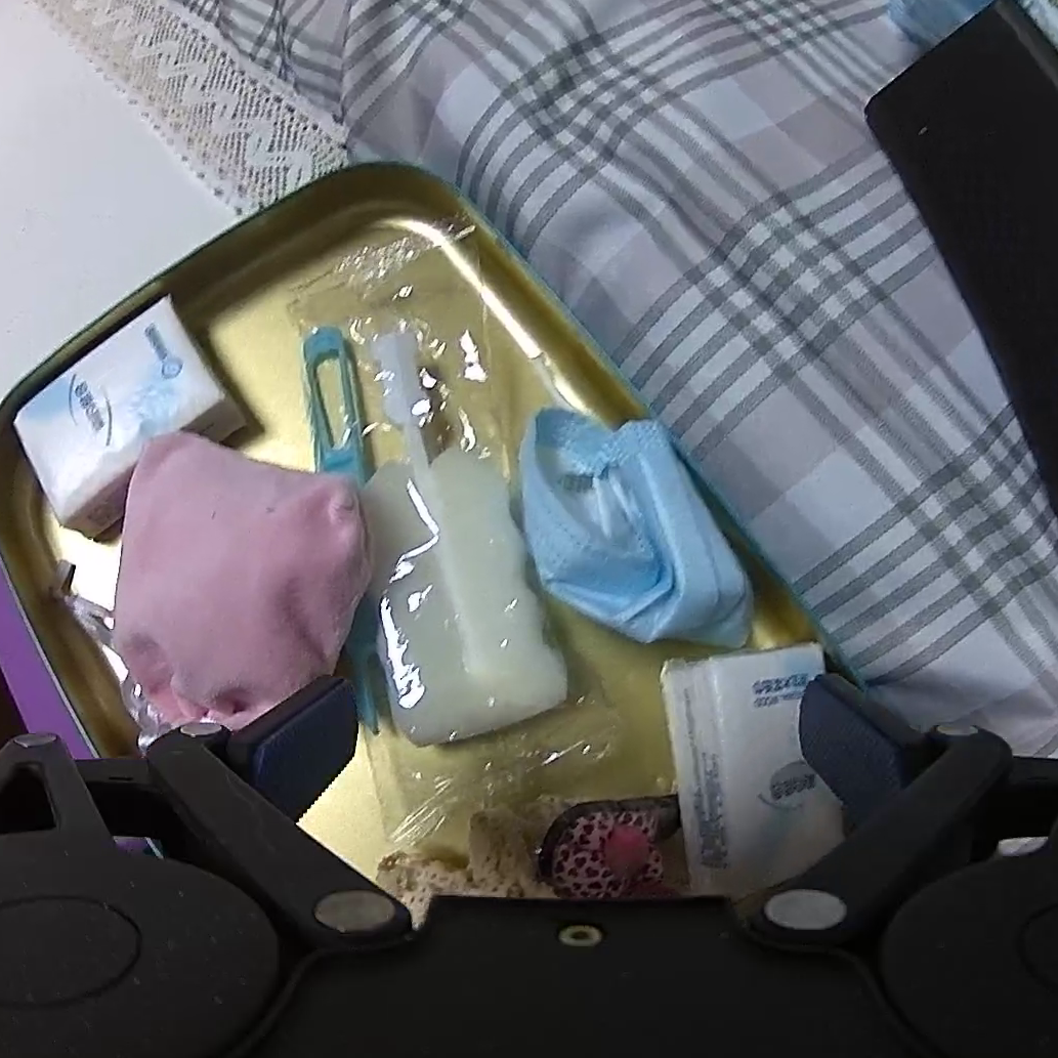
**Question:** Counting items across the picture from one side, which side, left or right, should you count from for the white tissue pack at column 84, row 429 to be counted after the light blue soft pouch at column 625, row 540? Format: JSON
**Answer:** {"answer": "right"}

**Question:** Suppose the picture is mirrored left-to-right. Is the light blue soft pouch then to the left or right of the white tissue pack? Format: JSON
**Answer:** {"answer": "left"}

